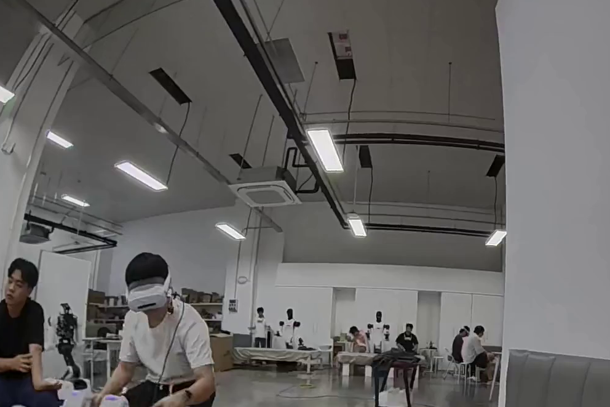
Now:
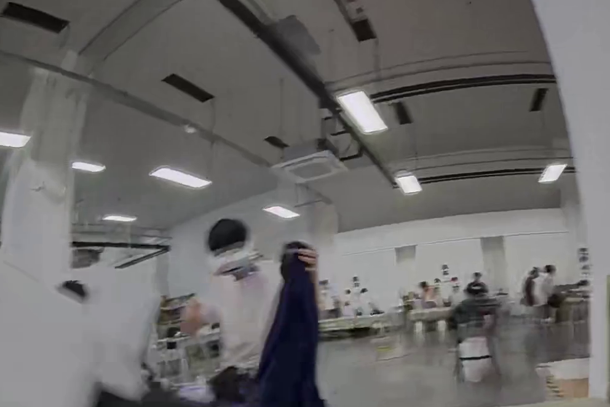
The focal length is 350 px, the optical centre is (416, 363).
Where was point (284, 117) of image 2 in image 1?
[251, 138]
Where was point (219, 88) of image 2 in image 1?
[198, 94]
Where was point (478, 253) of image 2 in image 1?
[414, 305]
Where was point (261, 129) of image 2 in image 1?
[228, 145]
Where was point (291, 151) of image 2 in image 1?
[251, 173]
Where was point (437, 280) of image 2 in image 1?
[370, 326]
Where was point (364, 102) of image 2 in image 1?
[328, 141]
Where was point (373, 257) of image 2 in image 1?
[311, 292]
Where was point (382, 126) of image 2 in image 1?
[340, 167]
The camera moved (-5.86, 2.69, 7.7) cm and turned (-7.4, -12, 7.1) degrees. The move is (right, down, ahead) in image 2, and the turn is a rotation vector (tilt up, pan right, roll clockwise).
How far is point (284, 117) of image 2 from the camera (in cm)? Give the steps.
Same point in image 1: (251, 138)
Lens distortion: too large to triangulate
Depth: about 596.3 cm
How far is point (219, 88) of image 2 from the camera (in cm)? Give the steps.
Same point in image 1: (198, 94)
Lens distortion: too large to triangulate
Depth: about 440.3 cm
